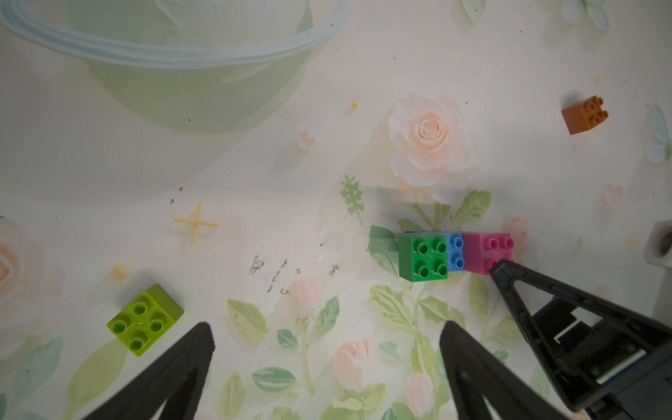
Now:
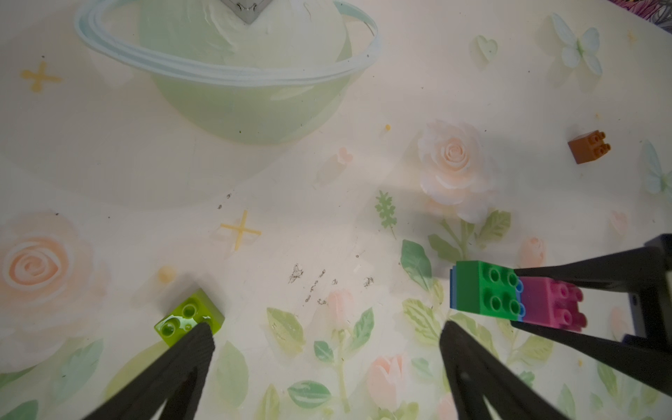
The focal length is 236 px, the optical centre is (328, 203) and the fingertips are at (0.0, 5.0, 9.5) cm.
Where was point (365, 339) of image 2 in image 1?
[330, 326]
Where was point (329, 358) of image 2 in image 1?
[294, 345]
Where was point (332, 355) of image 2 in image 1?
[296, 342]
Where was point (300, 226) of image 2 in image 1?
[259, 217]
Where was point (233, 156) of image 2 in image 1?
[183, 146]
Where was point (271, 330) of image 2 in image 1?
[233, 321]
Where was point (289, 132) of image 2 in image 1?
[245, 117]
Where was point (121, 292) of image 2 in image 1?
[76, 290]
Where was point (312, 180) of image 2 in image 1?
[270, 168]
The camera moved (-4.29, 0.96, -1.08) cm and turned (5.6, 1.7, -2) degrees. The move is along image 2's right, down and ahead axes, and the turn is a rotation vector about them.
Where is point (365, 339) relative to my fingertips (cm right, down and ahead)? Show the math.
Same point in image 1: (330, 326)
Lens distortion: small
With the camera's turn undone = (330, 326) rotated by (-5.6, -1.7, 2) degrees = (318, 357)
Parallax in x = 318 − 365 = -47 px
Pixels from centre = 318 − 328 = -10 px
Depth = (focal length × move right − pixels from centre × move ahead) / parallax = (236 × (-4.29) − (-10) × (-1.08)) / (-47) = (-1012.44 − 10.8) / (-47) = -1023.24 / (-47) = 21.8 cm
Right of the camera ≈ 3.4 cm
Down from the camera ≈ 11.9 cm
From the fingertips = (right, down, depth) − fingertips = (3.4, 11.9, 21.8) − (0.0, 5.0, 9.5) = (3.4, 6.9, 12.3) cm
Between the fingers? no
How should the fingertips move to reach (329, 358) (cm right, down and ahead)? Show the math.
Same point in image 1: (294, 345)
Lens distortion: small
With the camera's turn undone = (294, 345) rotated by (-5.6, -1.7, 2) degrees = (279, 378)
Parallax in x = 279 − 329 = -50 px
Pixels from centre = 279 − 328 = -49 px
Depth = (focal length × move right − pixels from centre × move ahead) / parallax = (236 × (-4.29) − (-49) × (-1.08)) / (-50) = (-1012.44 − 52.92) / (-50) = -1065.36 / (-50) = 21.3 cm
Right of the camera ≈ 0.1 cm
Down from the camera ≈ 13.2 cm
From the fingertips = (right, down, depth) − fingertips = (0.1, 13.2, 21.3) − (0.0, 5.0, 9.5) = (0.1, 8.2, 11.8) cm
Between the fingers? no
